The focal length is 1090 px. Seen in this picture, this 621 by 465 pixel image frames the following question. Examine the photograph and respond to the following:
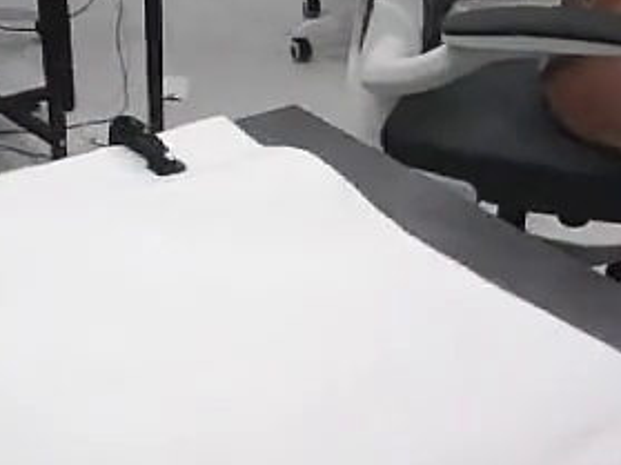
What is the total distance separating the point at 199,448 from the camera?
0.509m

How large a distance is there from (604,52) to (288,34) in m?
1.971

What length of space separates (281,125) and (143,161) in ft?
0.405

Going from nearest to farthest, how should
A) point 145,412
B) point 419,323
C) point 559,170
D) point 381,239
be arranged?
point 145,412, point 419,323, point 381,239, point 559,170

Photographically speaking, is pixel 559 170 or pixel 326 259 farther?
pixel 559 170

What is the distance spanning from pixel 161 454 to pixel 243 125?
0.377 metres

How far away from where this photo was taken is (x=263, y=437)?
518 millimetres

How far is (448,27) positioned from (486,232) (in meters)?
0.726

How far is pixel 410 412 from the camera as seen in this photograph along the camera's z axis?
0.541m

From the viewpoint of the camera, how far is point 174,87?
9.223 feet

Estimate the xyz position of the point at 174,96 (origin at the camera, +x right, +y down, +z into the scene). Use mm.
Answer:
(-346, -346, 2780)

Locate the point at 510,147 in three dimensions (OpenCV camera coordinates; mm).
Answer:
(289, -122, 1573)

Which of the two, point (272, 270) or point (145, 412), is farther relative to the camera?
point (272, 270)

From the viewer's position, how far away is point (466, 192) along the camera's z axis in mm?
1588

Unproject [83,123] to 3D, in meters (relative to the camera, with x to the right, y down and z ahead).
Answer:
(-0.542, -0.260, 2.603)

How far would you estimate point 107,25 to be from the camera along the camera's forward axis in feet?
10.181

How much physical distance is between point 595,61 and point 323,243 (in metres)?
0.971

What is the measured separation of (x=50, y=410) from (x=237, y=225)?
0.205 meters

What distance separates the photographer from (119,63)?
2.886m

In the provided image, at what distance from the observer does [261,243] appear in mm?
675

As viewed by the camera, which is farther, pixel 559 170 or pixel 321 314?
pixel 559 170

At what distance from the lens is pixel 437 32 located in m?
1.548

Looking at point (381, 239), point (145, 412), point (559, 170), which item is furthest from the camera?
point (559, 170)
